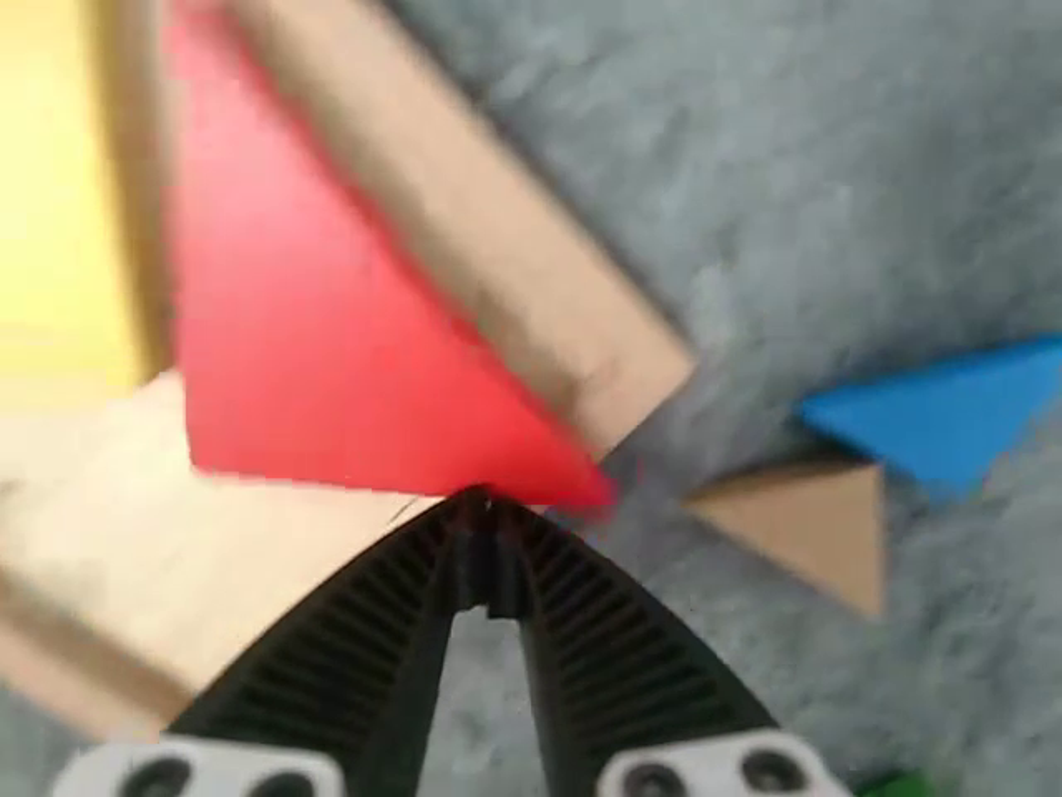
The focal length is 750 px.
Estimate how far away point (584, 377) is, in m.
0.13
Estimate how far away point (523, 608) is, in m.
0.11
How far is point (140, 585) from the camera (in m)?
0.14
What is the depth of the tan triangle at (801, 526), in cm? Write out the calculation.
True span ≈ 2.2 cm
Edges: (780, 563), (841, 459)
Apparent span = sqrt((841 - 780)^2 + (563 - 459)^2) = 121 px
Depth = focal length * true span / apparent span = 750 * 2.2 / 121 = 13.6 cm
